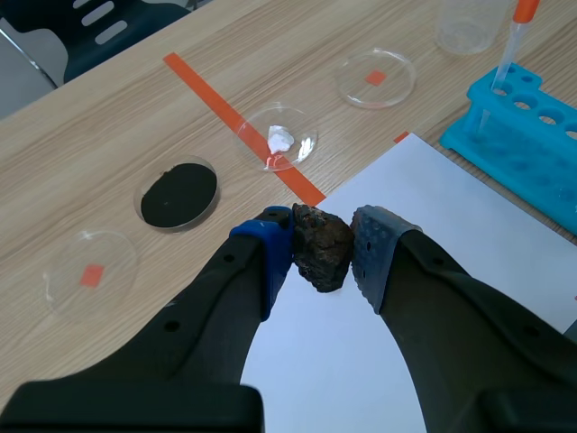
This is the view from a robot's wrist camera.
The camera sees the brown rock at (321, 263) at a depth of 13.8 centimetres.
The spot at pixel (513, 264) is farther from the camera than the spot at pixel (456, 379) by 20.1 centimetres.
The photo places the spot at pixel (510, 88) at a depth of 28.8 centimetres.
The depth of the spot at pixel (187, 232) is 34.4 centimetres.
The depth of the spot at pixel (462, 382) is 8.5 centimetres.
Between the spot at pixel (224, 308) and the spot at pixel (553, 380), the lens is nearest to the spot at pixel (553, 380).
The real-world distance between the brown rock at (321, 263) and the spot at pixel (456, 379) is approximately 6.3 centimetres.
